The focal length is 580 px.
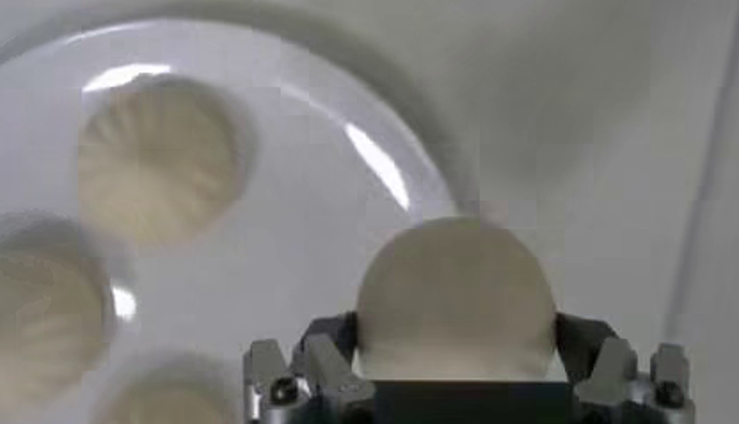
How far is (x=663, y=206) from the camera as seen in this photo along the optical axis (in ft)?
1.333

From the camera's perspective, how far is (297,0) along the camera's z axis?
0.366m

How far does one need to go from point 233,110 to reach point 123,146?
0.065 m

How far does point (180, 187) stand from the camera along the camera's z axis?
35.9 cm

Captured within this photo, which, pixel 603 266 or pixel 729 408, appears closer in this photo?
pixel 729 408

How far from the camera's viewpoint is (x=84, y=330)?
1.180 ft

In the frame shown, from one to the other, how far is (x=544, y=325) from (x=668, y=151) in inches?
9.98

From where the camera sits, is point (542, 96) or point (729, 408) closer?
point (729, 408)

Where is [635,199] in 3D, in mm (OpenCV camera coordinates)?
(193, -9, 404)

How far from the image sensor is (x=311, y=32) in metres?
0.369

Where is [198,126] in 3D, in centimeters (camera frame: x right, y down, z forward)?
(-10.0, -5.0, 35.2)

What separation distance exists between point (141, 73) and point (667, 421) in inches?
12.27

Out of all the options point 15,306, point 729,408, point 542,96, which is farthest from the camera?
point 542,96

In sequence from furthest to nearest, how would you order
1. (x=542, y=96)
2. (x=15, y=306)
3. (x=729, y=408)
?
(x=542, y=96)
(x=15, y=306)
(x=729, y=408)

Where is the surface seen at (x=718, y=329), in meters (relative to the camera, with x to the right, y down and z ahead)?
(0.209, 0.071, 0.330)

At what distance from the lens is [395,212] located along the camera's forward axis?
0.367 meters

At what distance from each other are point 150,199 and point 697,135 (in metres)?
0.374

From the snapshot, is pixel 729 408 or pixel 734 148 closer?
pixel 729 408

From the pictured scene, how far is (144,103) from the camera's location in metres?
0.344

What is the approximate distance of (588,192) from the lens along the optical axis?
400mm

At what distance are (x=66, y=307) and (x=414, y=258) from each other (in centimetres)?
23.4

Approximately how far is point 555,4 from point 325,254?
0.232m

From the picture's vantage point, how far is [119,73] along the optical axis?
33.7cm
